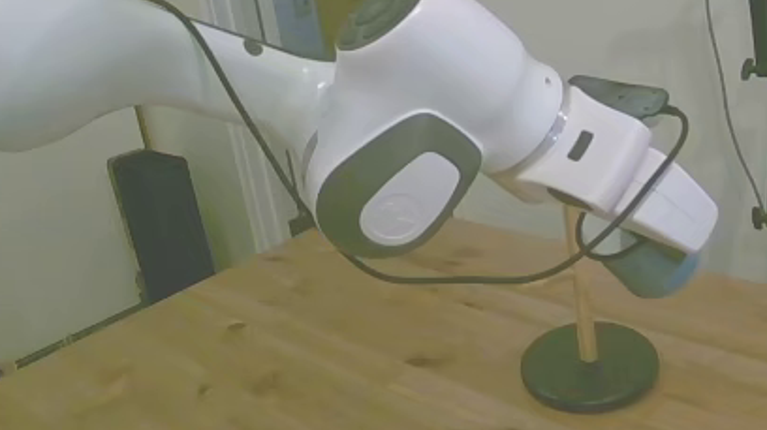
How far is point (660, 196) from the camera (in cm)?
47.6
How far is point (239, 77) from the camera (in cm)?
51.2
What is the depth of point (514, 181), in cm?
50.5
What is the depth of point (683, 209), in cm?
48.4
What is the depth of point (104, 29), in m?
0.39
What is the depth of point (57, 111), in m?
0.38
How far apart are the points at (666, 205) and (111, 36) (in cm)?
34.2
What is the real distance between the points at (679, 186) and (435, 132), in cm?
16.4
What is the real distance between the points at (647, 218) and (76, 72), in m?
0.34
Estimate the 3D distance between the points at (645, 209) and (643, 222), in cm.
0.9
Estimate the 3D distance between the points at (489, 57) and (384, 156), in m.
0.09
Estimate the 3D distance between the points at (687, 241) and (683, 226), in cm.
1.1
